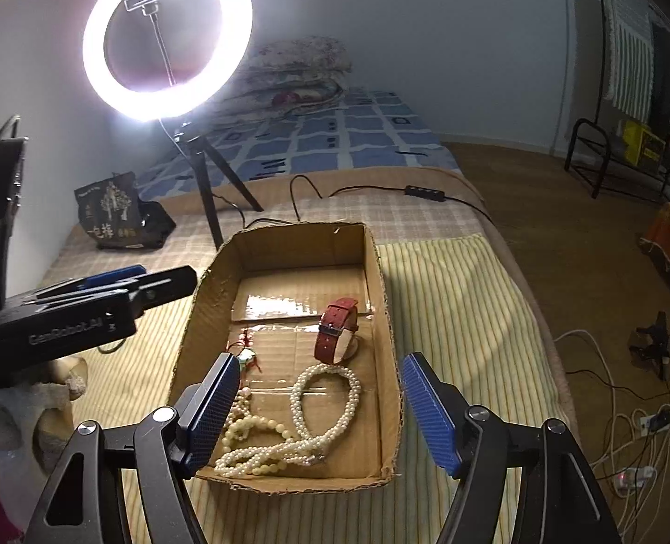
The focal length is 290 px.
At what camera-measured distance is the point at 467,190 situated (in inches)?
18.93

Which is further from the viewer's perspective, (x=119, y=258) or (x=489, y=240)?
(x=119, y=258)

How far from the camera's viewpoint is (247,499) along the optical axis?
0.577 ft

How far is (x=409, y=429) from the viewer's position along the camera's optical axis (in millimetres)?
212

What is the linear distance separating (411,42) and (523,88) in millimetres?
738

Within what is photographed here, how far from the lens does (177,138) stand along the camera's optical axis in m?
0.345

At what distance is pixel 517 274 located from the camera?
0.340 metres

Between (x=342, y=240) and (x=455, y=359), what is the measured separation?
0.180 metres

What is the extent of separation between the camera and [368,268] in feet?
1.025

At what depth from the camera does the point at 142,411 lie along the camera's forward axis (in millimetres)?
232

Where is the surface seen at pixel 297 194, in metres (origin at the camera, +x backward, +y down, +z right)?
(-0.501, -0.139, -0.066)

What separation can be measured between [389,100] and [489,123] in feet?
2.540

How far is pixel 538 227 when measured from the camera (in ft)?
3.029

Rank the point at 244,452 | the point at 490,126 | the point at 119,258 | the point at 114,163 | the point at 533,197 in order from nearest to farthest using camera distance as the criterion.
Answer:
1. the point at 244,452
2. the point at 119,258
3. the point at 114,163
4. the point at 533,197
5. the point at 490,126

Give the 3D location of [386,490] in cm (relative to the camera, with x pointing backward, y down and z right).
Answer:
(-17.7, 17.2, 4.4)

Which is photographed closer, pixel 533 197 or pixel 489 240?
pixel 489 240

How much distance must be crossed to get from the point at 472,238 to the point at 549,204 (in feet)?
3.520

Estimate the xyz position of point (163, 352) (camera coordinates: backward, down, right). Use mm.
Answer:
(-286, 95, -201)

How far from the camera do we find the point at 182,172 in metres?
0.715

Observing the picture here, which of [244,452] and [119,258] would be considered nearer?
[244,452]

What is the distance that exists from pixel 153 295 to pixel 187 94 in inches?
12.55

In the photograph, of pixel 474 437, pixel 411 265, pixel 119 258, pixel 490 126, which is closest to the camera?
pixel 474 437

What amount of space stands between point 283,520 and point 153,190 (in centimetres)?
81.9
